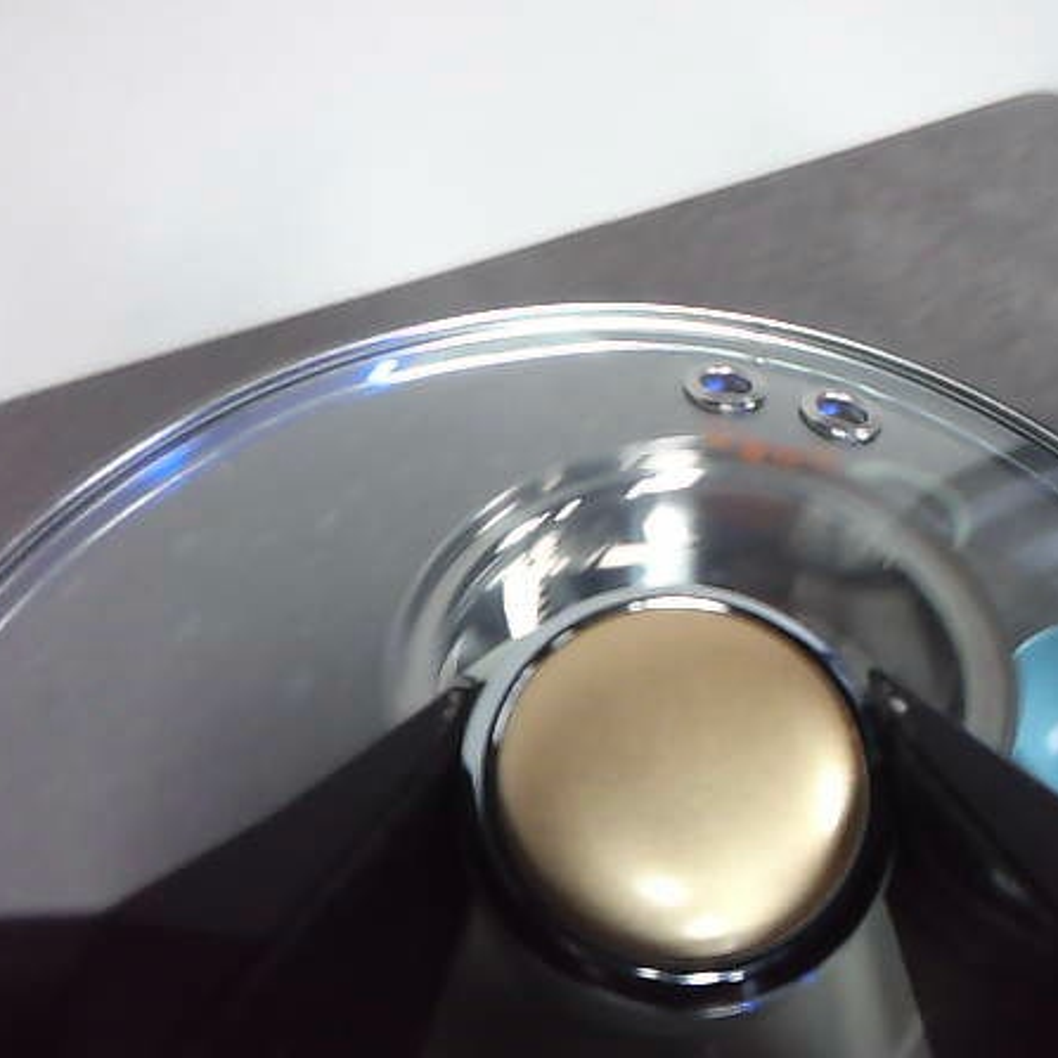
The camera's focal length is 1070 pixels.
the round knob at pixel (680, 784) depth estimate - 4 inches.
